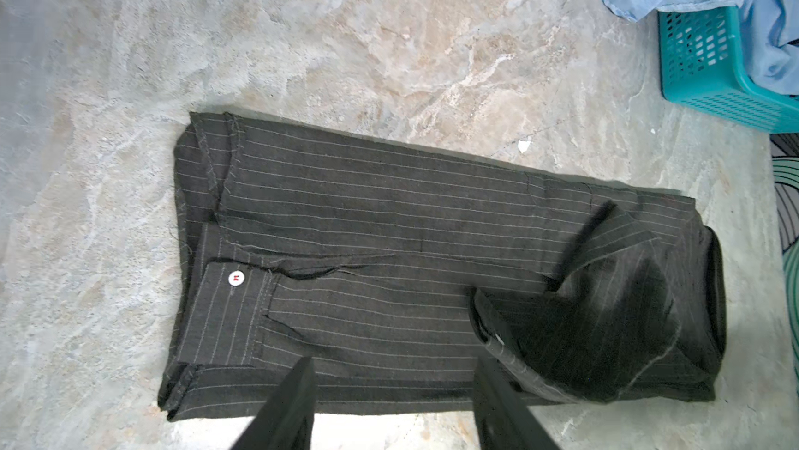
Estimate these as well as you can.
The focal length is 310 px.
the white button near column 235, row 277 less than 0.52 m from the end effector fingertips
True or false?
true
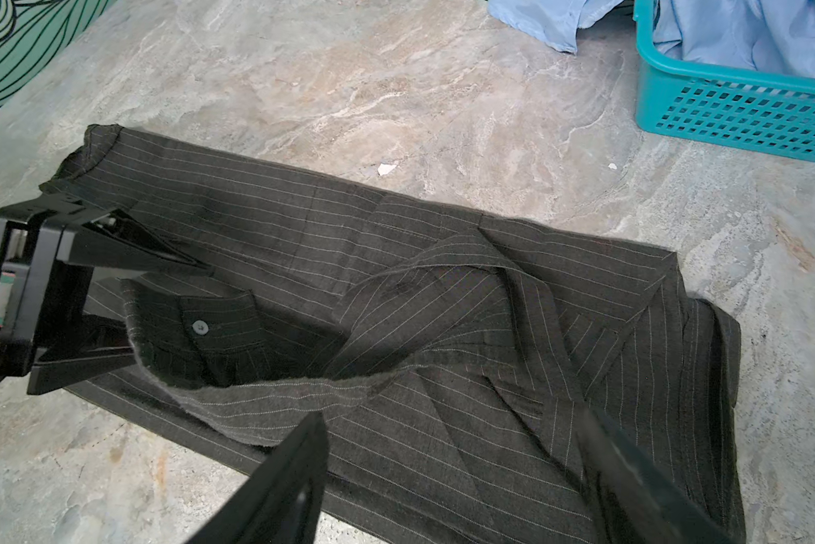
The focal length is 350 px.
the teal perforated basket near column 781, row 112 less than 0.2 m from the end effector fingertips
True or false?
false
